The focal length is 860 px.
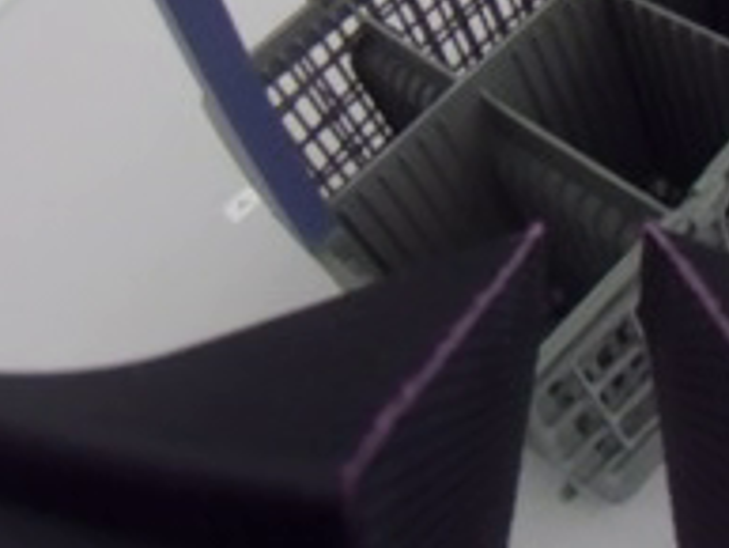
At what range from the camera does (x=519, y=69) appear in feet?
0.792

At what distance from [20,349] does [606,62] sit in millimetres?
332

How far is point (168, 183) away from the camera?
443 millimetres

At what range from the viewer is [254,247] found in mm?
394

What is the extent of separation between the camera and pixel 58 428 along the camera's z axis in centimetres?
4.7

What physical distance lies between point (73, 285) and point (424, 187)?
0.261 metres

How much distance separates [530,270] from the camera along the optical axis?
0.097m

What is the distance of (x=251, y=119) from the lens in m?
0.196

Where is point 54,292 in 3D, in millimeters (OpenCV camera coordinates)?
(-166, 18, 441)

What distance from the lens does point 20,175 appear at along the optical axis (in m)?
0.509

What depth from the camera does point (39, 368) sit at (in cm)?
41.8

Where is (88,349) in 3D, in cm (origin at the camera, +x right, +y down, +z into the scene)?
(-13.6, 4.2, 40.9)

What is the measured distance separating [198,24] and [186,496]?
14.7 cm

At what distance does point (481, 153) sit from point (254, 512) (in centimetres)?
21.3

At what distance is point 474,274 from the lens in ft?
0.285

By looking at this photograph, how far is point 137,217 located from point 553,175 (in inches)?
10.71

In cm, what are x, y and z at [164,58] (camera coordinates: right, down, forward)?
(-12.6, -12.4, 50.5)

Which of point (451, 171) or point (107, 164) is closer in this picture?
point (451, 171)

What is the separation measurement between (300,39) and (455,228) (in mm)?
81
